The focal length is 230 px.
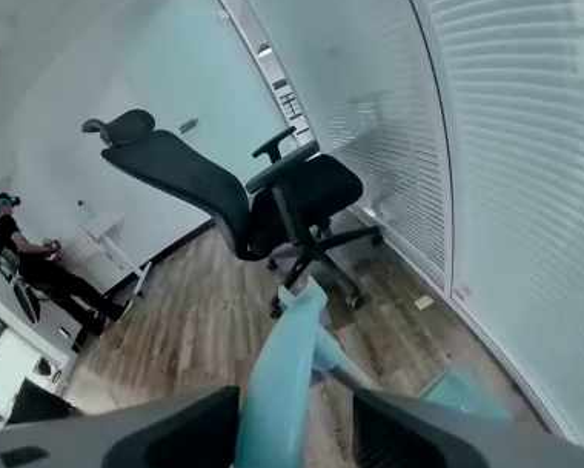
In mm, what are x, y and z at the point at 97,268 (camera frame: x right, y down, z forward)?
(-2438, 335, 2396)

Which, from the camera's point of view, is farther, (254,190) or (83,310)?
(83,310)

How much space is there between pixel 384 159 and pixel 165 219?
236.2cm

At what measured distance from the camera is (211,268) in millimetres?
1814

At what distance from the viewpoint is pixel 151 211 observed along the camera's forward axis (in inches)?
92.33

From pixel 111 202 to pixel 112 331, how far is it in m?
1.35

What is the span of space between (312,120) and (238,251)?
94.6cm

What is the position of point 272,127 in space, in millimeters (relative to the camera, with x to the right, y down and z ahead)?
(-189, -1059, 2252)

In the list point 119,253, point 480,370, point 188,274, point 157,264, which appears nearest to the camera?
point 480,370

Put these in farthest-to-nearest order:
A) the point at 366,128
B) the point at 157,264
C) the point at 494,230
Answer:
the point at 157,264 → the point at 366,128 → the point at 494,230

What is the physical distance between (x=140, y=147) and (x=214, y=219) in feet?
1.30

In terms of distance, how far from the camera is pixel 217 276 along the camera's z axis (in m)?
1.67

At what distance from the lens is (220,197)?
0.89 m

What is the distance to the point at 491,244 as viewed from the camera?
46.5 cm

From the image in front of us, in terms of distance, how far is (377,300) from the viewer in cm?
89.0

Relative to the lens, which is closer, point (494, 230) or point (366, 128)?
point (494, 230)

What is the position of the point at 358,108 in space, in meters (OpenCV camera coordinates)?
(0.240, -0.468, 0.811)

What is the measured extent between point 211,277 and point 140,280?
4.000 ft

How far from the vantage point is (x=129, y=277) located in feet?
8.35

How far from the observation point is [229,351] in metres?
1.01

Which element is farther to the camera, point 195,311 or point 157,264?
point 157,264

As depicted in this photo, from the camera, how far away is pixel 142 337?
1.47 meters

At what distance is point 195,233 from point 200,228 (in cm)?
8.1
